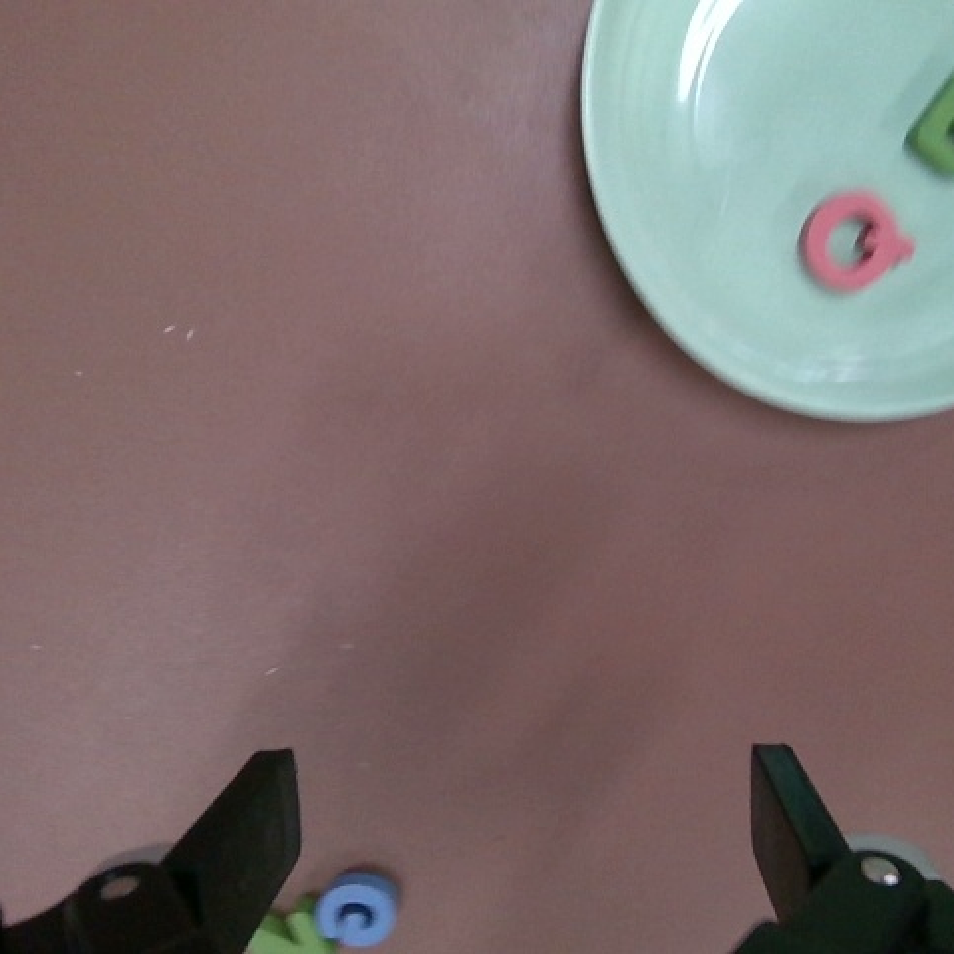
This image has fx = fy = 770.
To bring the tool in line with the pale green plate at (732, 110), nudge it right.
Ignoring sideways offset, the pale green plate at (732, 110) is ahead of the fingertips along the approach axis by 11 cm.
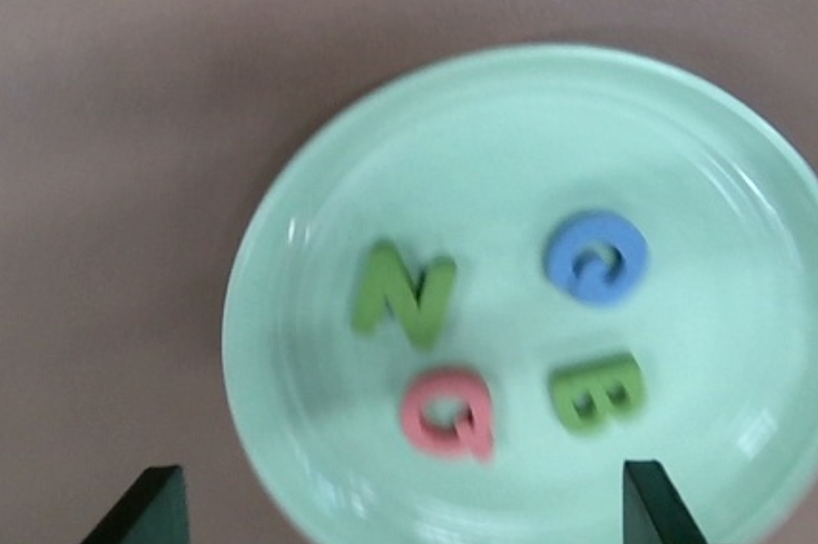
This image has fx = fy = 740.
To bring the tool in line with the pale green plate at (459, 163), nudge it right.
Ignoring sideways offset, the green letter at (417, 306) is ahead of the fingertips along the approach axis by 8 cm.
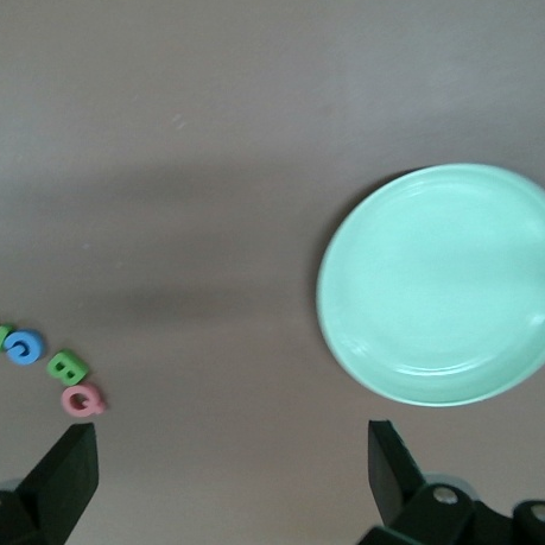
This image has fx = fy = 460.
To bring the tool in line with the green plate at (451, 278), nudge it right.
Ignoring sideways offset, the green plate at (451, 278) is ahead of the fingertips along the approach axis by 21 cm.
